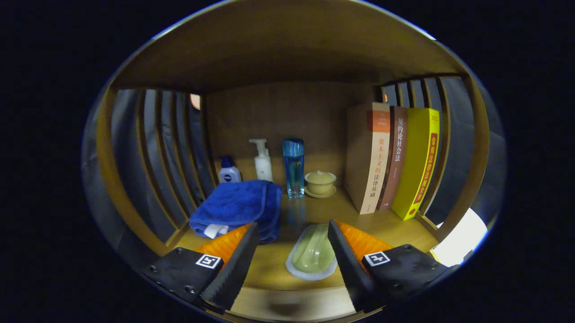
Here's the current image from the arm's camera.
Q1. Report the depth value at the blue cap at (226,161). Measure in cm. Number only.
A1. 40.6

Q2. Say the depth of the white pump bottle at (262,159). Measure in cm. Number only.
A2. 40.5

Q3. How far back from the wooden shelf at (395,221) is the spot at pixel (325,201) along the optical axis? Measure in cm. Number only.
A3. 13.6

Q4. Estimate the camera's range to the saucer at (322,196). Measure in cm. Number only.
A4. 39.6

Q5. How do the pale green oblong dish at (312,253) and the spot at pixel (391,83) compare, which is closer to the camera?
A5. pale green oblong dish at (312,253)

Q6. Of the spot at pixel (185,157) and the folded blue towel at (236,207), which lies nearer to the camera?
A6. folded blue towel at (236,207)

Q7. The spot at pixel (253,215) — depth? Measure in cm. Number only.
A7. 24.6

